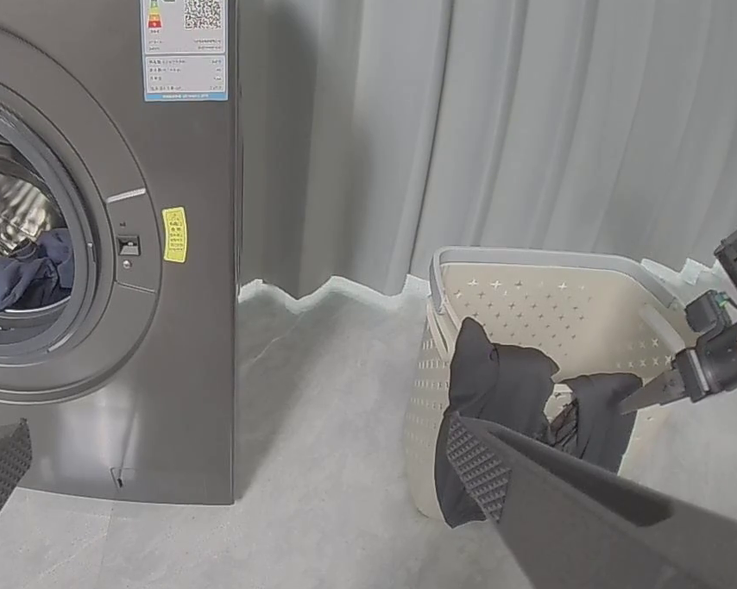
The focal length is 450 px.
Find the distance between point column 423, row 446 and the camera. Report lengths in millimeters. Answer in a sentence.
In camera coordinates, point column 423, row 446 has a depth of 685mm.
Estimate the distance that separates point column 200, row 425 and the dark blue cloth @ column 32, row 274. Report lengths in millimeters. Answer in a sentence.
Point column 200, row 425 and the dark blue cloth @ column 32, row 274 sit about 299mm from each other.
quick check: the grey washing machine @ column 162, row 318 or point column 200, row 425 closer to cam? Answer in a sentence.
Depth-wise, of the grey washing machine @ column 162, row 318 and point column 200, row 425, the nearer is the grey washing machine @ column 162, row 318.
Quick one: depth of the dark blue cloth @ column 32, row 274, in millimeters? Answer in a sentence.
In camera coordinates, the dark blue cloth @ column 32, row 274 has a depth of 482mm.
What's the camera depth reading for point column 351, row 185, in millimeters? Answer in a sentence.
In this image, the depth of point column 351, row 185 is roughly 1057mm.
